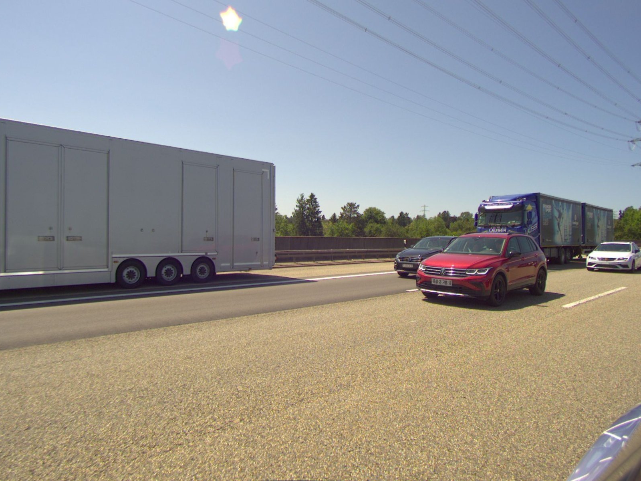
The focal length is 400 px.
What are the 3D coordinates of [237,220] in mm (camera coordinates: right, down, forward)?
(-2802, -650, 13182)

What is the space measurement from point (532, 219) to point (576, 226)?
7609 mm

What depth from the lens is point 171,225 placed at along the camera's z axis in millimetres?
11604

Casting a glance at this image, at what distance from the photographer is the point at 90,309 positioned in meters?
7.56

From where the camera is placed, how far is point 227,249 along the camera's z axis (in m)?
13.0

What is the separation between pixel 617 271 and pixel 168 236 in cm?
1958

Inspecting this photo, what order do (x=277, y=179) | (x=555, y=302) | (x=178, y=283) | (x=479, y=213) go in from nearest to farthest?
(x=555, y=302), (x=178, y=283), (x=277, y=179), (x=479, y=213)

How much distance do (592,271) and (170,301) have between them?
18575 mm

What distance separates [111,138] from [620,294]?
14.2 metres

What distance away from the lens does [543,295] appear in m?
10.8

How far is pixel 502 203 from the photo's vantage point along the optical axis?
71.2ft

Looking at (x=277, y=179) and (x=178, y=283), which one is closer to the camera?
(x=178, y=283)

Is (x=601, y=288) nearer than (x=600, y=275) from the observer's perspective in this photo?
Yes

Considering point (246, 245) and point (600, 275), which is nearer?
point (246, 245)

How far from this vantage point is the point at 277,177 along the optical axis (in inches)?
568

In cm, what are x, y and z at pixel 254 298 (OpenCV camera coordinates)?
(-159, 133, 947)

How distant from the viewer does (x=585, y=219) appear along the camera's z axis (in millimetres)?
27734

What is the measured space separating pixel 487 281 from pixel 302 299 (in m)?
4.06

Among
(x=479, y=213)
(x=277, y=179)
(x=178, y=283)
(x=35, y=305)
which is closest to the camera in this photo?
(x=35, y=305)

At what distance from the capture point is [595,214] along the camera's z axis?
29372 millimetres

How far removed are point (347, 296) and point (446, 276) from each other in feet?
7.84

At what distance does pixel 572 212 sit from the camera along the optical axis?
25749 mm

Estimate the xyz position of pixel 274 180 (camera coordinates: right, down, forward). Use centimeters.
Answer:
(-169, -209, 1434)
